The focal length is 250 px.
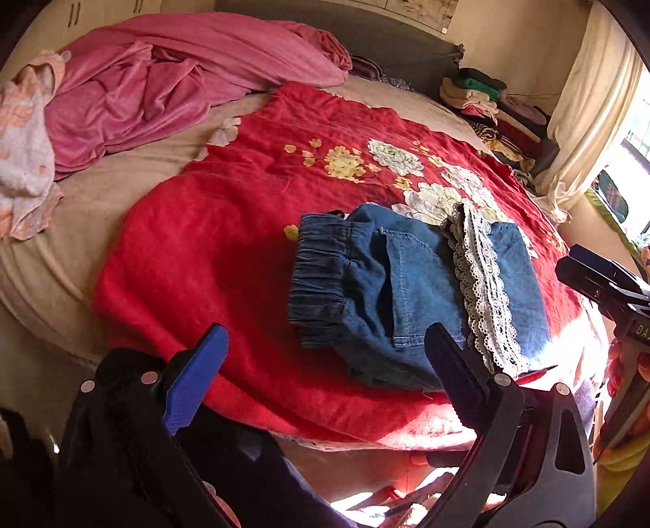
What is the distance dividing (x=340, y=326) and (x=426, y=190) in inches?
11.87

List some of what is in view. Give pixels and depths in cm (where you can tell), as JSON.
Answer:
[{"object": "blue denim pants", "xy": [410, 284], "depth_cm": 19.4}, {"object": "red floral blanket", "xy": [228, 252], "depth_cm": 20.4}, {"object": "white lace band", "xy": [484, 293]}]

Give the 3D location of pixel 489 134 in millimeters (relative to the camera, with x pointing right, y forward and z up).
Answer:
(1182, 1342, 896)

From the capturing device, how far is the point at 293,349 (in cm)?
17.3

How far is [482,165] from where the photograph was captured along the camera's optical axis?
1.893 feet

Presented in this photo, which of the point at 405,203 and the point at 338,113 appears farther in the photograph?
the point at 338,113

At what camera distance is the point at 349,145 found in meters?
0.382

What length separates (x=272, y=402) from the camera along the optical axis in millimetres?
159

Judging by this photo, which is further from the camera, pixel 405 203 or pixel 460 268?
pixel 405 203

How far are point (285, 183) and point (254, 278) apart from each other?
14.1 centimetres

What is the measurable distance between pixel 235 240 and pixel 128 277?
10.1 cm

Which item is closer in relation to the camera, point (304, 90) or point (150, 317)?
point (150, 317)

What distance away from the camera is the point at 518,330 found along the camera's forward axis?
0.703ft

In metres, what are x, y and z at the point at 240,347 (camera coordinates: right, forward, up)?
(-0.059, 0.163, -0.063)

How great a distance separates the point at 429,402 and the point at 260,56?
0.773 m

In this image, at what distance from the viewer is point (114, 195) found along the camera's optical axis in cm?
22.3

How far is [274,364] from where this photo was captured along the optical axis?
16.4 cm

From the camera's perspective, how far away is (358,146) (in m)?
0.391
